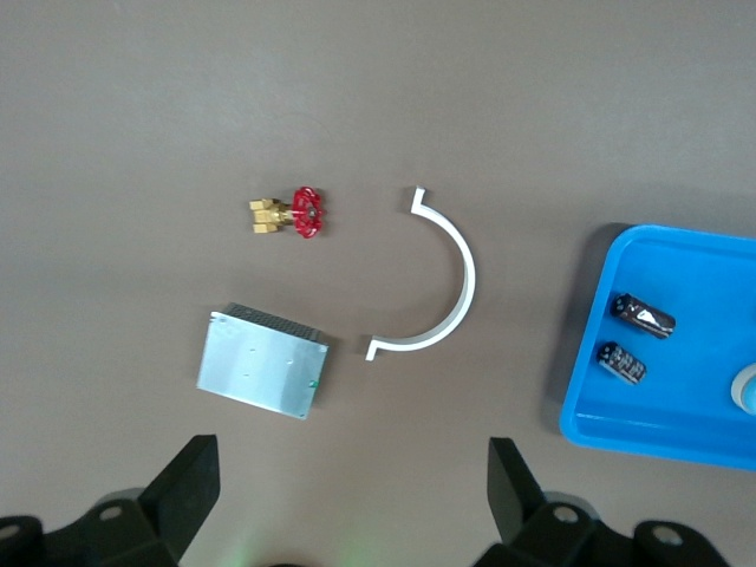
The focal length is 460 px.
(1) Advance the TCP 18cm along its approach direction: would it remain short of the perforated metal box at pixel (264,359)? (Y/N)
Solution: Y
(2) Should the end effector go left or right so it's aligned with the white curved bracket?
Solution: Right
(3) image from the wrist: is it up or down to get on the red-handled brass valve
Solution: Up
(4) If I wanted my jaws lined up with the red-handled brass valve, how far would I slide sideways?
Solution: Left 10.3cm
(5) Tell me if the perforated metal box is further right than the fingers. (Y/N)
Solution: N
(6) The red-handled brass valve: still ahead of the fingertips after they advance 40cm in the direction they face? (Y/N)
Solution: N
